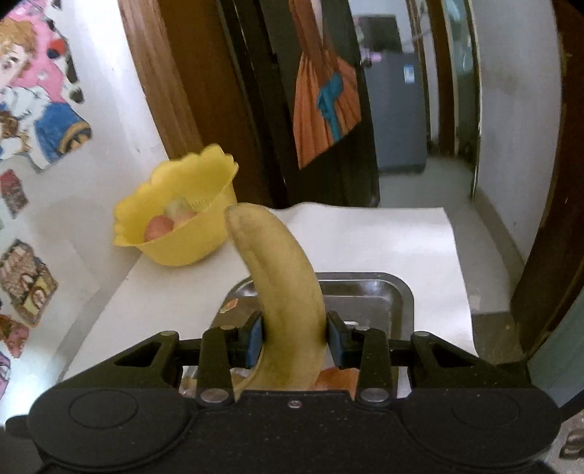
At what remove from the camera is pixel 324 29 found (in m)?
0.72

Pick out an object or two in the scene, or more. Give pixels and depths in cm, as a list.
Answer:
- yellow banana (281, 277): 11.7 cm

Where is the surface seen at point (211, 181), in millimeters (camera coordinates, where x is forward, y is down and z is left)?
(427, -116, 137)

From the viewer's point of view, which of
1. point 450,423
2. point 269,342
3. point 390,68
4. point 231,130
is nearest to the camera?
point 450,423

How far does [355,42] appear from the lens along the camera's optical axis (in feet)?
3.07

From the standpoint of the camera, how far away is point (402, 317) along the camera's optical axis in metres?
0.23

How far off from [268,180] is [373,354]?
0.68 metres

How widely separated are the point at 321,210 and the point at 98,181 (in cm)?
37.1

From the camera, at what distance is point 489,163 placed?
1.05 metres

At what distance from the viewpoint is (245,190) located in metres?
0.60

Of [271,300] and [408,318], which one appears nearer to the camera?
[271,300]

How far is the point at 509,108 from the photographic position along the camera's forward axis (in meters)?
0.73

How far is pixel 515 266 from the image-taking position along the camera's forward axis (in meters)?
0.87

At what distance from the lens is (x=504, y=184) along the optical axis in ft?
3.06

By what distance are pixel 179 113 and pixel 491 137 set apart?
4.292 ft

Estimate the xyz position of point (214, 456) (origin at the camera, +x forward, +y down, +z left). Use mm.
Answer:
(37, 37, 14)

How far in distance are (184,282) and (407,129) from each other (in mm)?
1641

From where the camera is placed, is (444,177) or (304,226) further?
(444,177)
